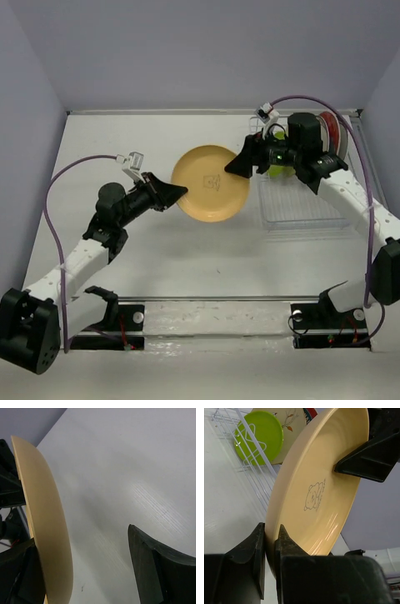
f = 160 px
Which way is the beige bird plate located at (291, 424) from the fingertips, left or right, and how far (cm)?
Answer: 4.5 to the right
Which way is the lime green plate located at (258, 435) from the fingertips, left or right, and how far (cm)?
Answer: 4.9 to the left
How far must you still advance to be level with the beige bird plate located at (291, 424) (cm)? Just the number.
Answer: 40.5
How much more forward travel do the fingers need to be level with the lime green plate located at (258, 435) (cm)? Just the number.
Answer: 36.7
